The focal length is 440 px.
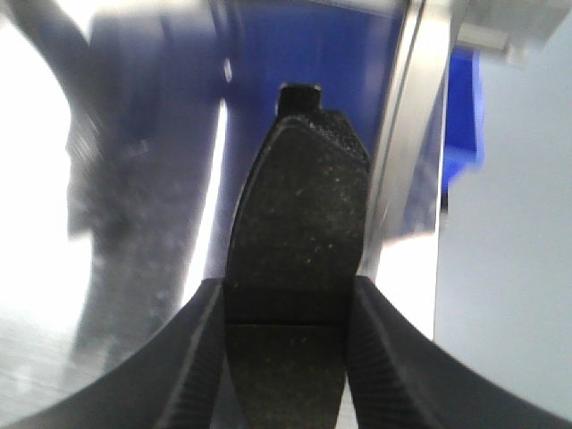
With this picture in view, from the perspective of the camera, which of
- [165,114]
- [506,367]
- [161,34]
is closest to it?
[165,114]

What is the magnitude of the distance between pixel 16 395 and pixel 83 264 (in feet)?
0.333

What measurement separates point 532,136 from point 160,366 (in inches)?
61.11

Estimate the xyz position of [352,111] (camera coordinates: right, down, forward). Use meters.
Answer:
(0.067, -0.088, 0.438)

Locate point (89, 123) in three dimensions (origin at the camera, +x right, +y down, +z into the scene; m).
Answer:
(-0.190, -0.074, 0.432)

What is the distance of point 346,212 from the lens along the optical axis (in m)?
0.115

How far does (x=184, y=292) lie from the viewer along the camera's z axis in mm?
349

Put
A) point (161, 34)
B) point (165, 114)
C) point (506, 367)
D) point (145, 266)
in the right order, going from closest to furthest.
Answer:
1. point (145, 266)
2. point (165, 114)
3. point (161, 34)
4. point (506, 367)

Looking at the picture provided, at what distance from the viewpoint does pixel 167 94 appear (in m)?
0.450

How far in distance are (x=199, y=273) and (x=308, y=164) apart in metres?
0.264

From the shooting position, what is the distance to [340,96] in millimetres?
448

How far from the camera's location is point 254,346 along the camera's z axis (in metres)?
0.119

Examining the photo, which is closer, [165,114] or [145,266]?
[145,266]

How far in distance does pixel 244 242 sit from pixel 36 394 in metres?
0.286

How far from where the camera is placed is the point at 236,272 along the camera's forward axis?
114 millimetres

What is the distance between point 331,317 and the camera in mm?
116

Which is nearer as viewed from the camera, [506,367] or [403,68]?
[403,68]

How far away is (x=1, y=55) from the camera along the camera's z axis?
1.591ft

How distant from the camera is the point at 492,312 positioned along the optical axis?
1161mm

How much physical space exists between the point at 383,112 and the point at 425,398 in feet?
1.302

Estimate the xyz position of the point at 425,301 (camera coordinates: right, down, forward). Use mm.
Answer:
(108, 78, 340)

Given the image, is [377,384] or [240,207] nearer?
[377,384]

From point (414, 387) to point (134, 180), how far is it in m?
0.368
